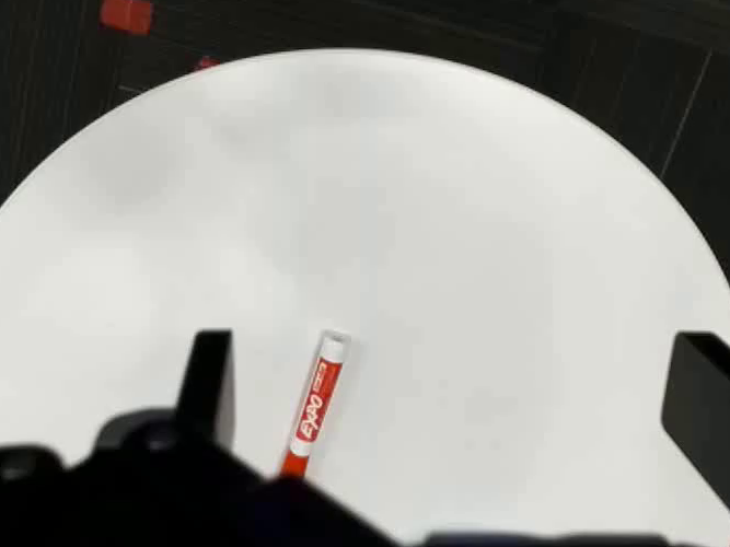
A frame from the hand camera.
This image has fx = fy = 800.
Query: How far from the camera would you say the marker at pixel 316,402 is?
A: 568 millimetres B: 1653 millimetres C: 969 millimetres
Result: A
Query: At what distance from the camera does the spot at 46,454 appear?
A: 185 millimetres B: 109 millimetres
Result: B
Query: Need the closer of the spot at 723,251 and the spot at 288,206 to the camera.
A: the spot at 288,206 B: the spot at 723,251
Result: A
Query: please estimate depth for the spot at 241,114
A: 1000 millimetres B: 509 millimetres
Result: B
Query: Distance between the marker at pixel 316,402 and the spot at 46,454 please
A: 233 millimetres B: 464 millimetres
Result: B
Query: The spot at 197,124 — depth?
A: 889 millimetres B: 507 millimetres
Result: B
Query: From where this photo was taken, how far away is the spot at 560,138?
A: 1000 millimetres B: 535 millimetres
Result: B
